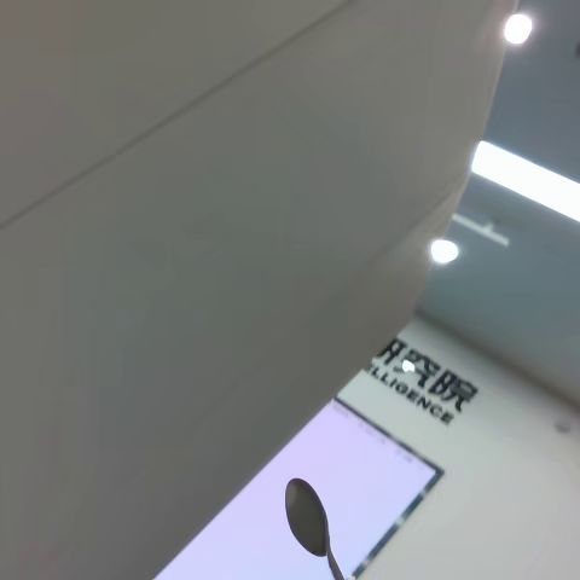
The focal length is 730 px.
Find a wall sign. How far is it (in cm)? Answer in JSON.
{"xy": [428, 386], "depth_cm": 493.3}
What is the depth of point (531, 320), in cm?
451.6
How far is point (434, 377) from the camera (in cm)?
496.3
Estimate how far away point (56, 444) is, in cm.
62.3
